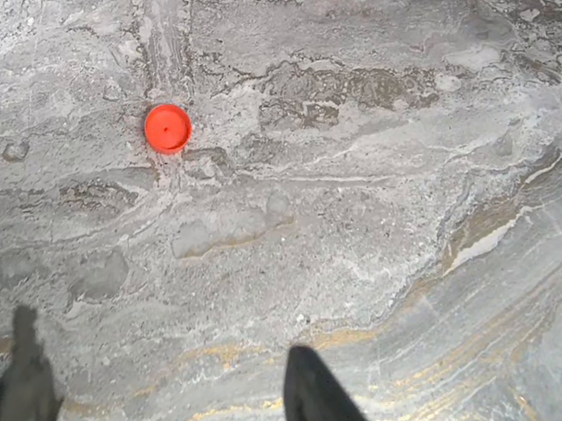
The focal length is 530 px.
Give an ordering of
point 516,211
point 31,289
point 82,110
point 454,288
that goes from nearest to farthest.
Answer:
point 31,289 < point 82,110 < point 454,288 < point 516,211

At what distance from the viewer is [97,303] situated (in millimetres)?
262

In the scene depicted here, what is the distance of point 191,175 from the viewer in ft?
0.96

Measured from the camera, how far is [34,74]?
27.5 centimetres

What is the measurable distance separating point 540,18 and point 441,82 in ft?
0.33

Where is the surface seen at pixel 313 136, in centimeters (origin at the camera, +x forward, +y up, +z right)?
(32.0, 4.2, 1.7)

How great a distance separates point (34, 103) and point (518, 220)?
0.28 meters

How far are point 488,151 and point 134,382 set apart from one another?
0.783 feet

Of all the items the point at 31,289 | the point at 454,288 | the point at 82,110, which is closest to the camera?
the point at 31,289

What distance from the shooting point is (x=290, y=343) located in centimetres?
28.8

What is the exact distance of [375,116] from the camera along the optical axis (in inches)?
13.19

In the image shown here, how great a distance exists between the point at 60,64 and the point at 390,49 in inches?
8.24

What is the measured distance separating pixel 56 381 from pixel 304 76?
207mm

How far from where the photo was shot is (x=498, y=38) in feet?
1.24

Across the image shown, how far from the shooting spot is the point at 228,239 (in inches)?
11.43

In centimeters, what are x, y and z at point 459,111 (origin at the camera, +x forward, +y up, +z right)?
(35.3, 6.1, 10.7)

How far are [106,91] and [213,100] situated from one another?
0.208 ft

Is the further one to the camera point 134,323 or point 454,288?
point 454,288

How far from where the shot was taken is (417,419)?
30.0 centimetres

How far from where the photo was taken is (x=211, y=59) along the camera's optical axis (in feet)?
1.02

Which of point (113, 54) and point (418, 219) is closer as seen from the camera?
point (113, 54)

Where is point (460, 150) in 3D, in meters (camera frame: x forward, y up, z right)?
(0.346, 0.037, 0.104)

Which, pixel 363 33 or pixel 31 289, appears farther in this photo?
pixel 363 33
